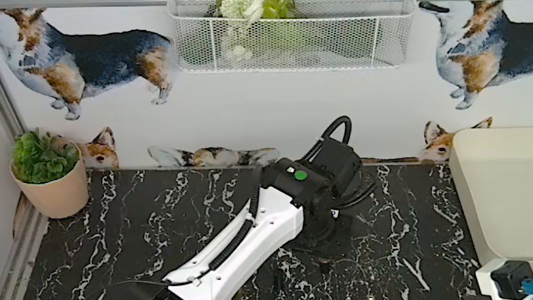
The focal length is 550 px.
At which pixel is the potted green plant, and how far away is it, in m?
(49, 167), 1.055 m
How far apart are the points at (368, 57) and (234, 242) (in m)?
0.471
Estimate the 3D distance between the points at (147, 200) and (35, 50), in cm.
36.2
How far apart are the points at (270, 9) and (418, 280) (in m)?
0.560
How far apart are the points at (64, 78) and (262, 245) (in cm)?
68.9
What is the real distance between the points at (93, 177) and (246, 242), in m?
0.737
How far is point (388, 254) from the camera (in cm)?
108.5
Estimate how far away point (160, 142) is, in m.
1.225
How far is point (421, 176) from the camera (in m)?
1.234
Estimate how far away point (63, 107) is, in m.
1.145
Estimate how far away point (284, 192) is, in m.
0.653
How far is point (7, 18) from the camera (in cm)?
98.9
